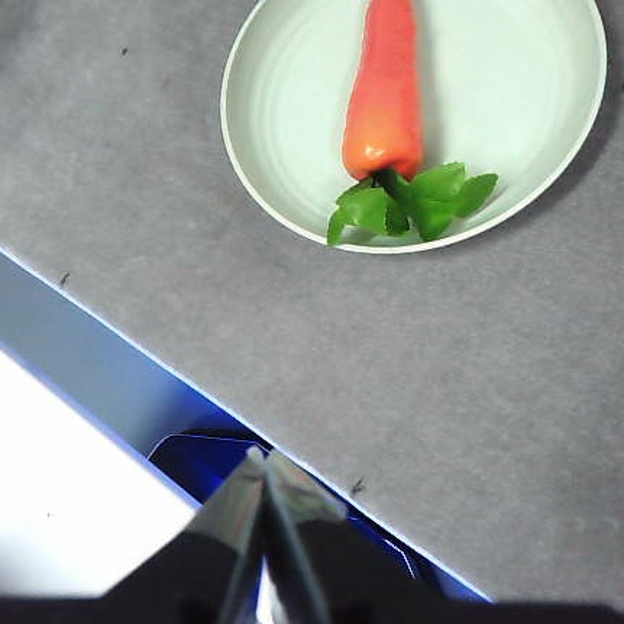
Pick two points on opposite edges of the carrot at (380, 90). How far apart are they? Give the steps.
Real span ~ 3.4 cm
Edges: (352, 90), (419, 90)
Span in pixels = 419 - 352 = 67 px
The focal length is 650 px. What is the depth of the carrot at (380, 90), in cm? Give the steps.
Distance from the camera = focal length * real span / span in pixels = 650 * 3.4 / 67 = 33.0 cm
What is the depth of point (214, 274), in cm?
37.7
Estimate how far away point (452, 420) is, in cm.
32.3
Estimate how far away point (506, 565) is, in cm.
30.2
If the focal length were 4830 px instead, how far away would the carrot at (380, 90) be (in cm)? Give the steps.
Distance from the camera = focal length * real span / span in pixels = 4830 * 3.4 / 67 = 245.1 cm
